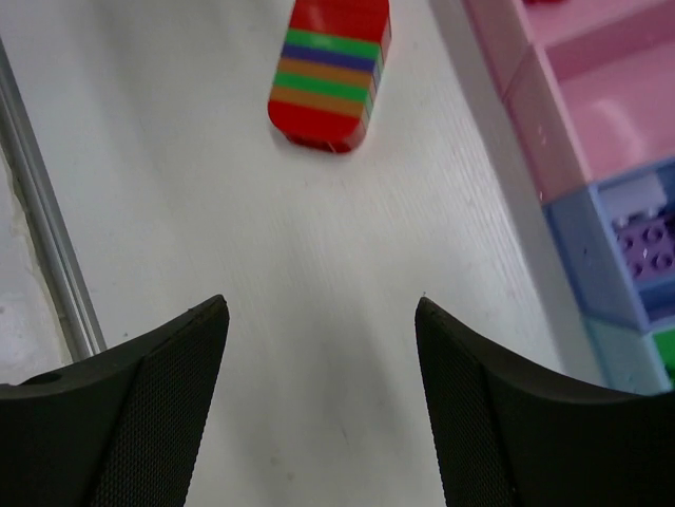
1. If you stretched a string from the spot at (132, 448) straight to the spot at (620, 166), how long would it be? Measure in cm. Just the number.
29.7
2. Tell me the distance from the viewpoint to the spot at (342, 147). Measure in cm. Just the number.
27.9
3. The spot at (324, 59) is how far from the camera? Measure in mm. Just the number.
264
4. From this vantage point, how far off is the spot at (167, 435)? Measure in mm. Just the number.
97
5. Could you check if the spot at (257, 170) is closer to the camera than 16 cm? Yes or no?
no
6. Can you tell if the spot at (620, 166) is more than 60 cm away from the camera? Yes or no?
no
